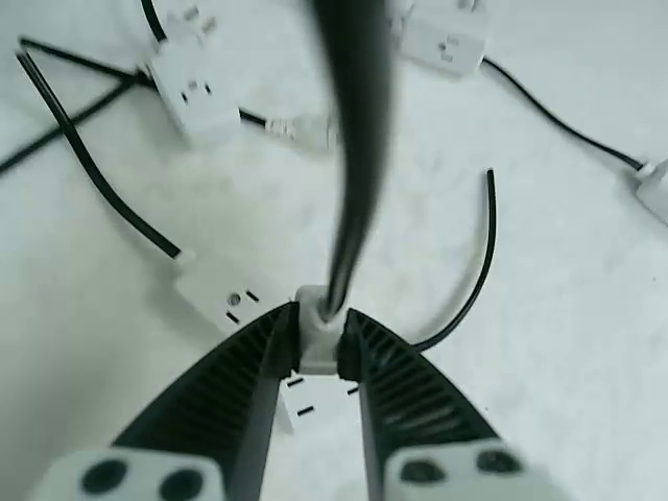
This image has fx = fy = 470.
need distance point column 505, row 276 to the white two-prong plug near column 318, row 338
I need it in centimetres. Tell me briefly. Best guess: 15.6 cm.
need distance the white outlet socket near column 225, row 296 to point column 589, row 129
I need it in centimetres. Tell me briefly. Best guess: 23.9 cm.
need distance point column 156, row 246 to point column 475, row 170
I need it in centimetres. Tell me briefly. Best guess: 17.6 cm.
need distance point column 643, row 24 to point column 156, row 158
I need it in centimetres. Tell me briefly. Best guess: 34.2 cm.
